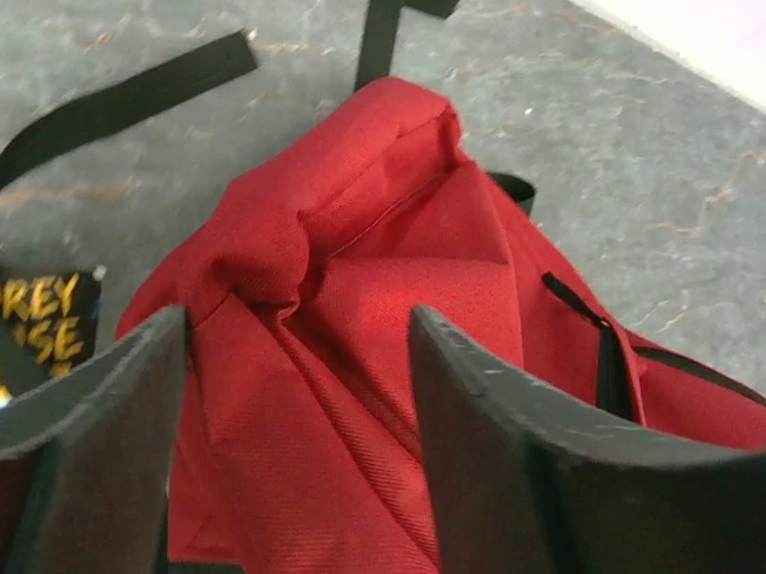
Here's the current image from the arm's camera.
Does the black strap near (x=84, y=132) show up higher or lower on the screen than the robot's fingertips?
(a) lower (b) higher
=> b
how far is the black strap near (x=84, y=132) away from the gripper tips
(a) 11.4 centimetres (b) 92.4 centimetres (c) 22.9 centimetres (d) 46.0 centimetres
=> c
